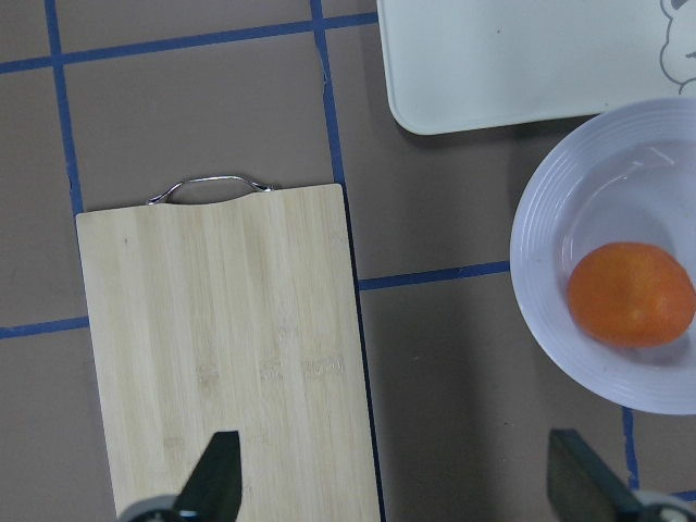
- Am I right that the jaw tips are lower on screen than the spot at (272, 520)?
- No.
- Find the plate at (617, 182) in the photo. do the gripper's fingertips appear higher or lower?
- Lower.
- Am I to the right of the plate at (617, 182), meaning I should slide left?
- No.
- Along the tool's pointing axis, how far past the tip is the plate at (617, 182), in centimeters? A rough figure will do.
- Approximately 29 cm.
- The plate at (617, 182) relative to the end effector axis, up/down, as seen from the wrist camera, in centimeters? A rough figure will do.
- Up by 10 cm.
